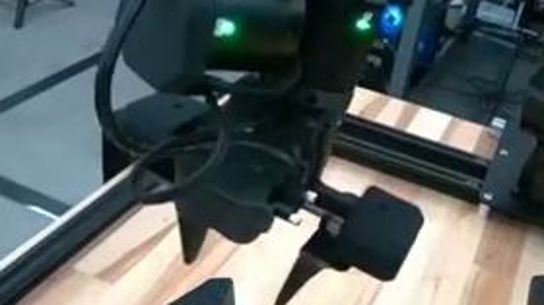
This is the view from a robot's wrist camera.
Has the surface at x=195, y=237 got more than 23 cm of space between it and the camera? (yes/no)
yes
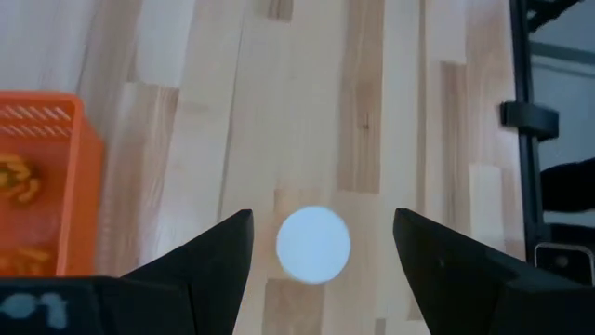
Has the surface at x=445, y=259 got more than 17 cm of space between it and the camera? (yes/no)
no
